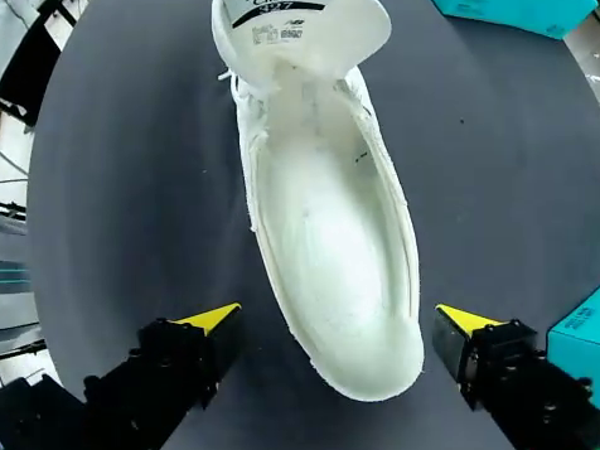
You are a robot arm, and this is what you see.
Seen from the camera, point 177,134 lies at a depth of 227 mm.
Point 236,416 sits 201 mm from the camera.
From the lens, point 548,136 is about 200 mm away.
